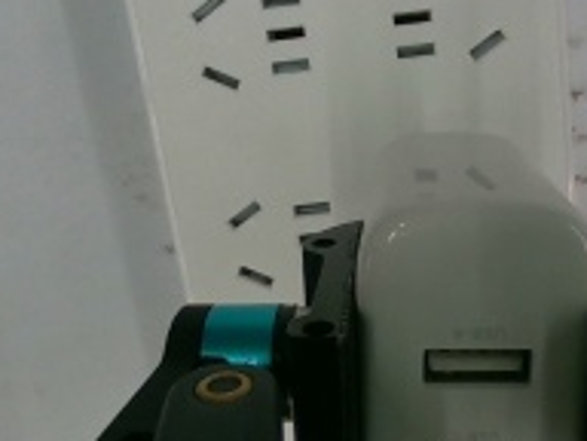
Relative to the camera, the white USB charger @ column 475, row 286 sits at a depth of 3.2 inches.
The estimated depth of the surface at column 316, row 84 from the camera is 5.3 inches.
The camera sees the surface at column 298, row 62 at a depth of 5.3 inches.
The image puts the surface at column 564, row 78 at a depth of 5.1 inches.
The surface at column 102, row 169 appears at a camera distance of 6.9 inches.
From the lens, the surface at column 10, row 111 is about 6.9 inches away.
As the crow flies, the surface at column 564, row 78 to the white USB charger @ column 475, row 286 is 2.7 inches.
